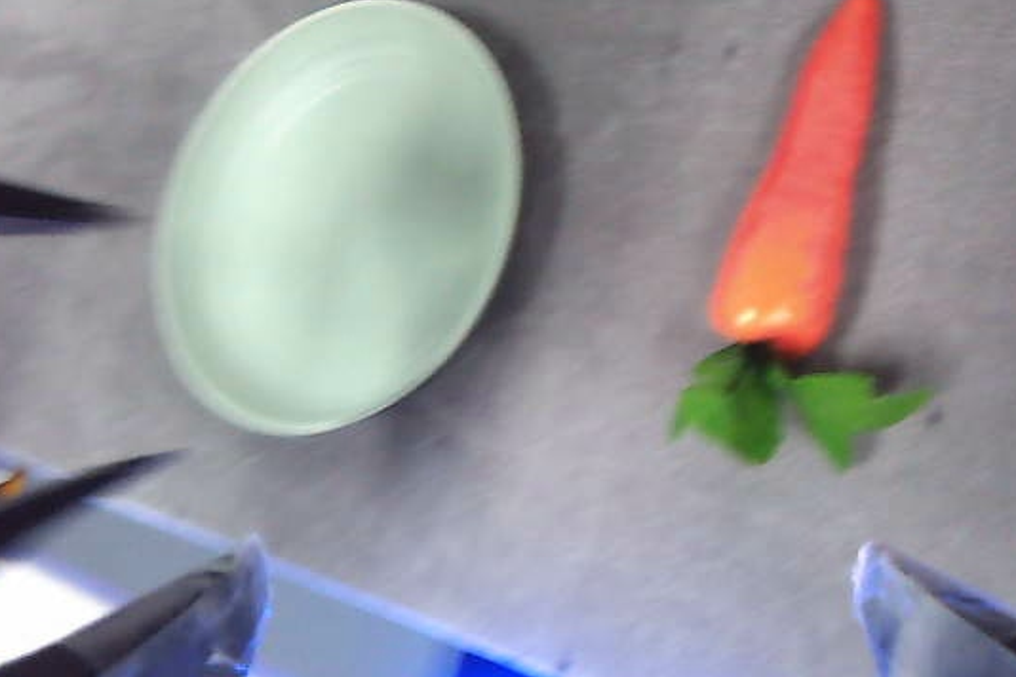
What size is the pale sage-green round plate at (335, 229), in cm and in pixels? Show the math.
Real span ≈ 20.3 cm
Opposite edges: (266, 432), (409, 2)
Apparent span = √((409 − 266)² + (432 − 2)²) = 453 px
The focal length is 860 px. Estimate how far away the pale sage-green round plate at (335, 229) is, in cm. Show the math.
Depth = focal length × real span / apparent span = 860 × 20.3 / 453 = 38.5 cm
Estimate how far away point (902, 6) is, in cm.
31.8
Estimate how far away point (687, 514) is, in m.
0.322
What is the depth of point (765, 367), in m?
0.290
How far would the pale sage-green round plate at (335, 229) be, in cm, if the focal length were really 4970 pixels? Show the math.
Depth = focal length × real span / apparent span = 4970 × 20.3 / 453 = 222.7 cm
